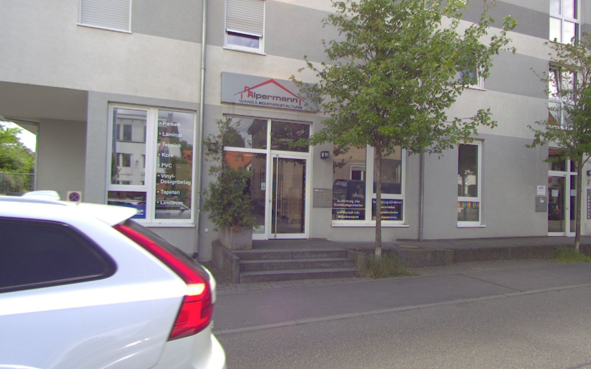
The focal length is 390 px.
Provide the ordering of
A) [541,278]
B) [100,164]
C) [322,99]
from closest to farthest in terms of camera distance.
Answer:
[541,278]
[100,164]
[322,99]

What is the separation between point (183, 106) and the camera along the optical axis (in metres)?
9.16

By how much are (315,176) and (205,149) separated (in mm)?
2898

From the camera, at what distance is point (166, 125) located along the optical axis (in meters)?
9.16

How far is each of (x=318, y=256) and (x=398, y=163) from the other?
15.3ft

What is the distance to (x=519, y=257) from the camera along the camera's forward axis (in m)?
10.4

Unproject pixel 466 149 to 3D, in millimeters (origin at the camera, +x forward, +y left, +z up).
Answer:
(13661, -5953, 1159)

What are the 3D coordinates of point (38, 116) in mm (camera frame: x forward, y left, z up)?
(11482, 7513, 1899)

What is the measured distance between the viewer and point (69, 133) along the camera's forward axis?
38.7 ft

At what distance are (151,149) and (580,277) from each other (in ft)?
31.5

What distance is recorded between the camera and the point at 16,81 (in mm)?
8000

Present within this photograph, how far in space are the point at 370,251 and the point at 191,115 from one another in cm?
522

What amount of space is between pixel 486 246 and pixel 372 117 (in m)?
5.14

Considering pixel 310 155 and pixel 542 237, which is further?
pixel 542 237

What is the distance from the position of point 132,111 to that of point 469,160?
10657 millimetres

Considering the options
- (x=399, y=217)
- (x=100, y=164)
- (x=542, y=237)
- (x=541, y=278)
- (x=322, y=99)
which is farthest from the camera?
(x=542, y=237)

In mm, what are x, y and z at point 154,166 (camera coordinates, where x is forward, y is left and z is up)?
(9044, 3256, 407)

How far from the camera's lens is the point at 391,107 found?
7.54 metres

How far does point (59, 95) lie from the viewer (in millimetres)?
9166

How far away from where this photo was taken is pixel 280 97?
9880mm

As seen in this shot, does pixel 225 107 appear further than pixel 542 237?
No

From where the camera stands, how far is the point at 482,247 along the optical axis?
33.9 feet

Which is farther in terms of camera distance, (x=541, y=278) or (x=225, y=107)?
(x=225, y=107)
